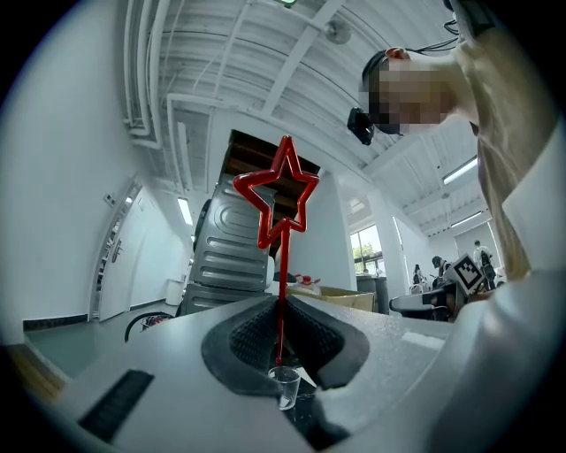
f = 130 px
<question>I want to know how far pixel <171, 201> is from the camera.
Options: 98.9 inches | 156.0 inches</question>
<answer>98.9 inches</answer>
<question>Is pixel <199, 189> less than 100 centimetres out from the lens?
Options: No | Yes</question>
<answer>No</answer>
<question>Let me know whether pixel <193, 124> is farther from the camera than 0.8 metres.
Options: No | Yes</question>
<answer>Yes</answer>
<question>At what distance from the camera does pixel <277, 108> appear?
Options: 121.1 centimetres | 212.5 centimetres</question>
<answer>121.1 centimetres</answer>
